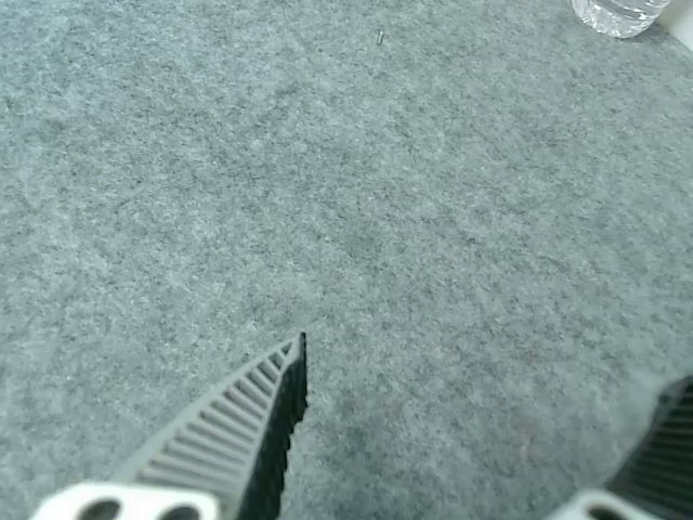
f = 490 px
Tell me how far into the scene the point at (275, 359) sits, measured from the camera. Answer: Its depth is about 10.9 cm.
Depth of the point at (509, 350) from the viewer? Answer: It's roughly 16.7 cm from the lens.
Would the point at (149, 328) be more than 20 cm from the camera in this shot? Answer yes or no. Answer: no
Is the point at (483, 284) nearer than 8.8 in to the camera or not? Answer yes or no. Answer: yes
